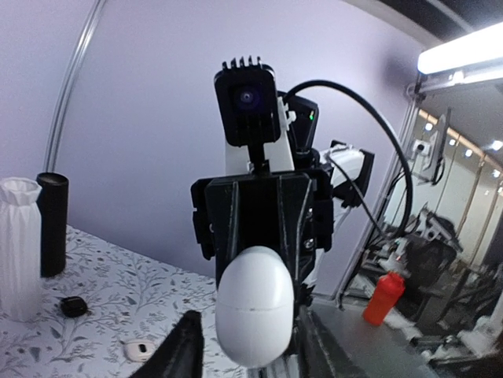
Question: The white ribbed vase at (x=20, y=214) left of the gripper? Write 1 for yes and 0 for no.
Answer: 1

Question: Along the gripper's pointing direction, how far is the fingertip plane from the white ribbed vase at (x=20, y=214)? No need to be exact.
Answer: That'd be 0.17 meters.

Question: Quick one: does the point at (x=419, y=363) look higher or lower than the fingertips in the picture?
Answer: The point at (x=419, y=363) is lower in the picture.

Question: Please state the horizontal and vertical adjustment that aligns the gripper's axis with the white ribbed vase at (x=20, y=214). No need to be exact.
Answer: You'd move 0.33 meters to the left and 0.07 meters down.

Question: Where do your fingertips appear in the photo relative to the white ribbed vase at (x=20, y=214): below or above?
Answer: In the photo, the fingertips are below the white ribbed vase at (x=20, y=214).

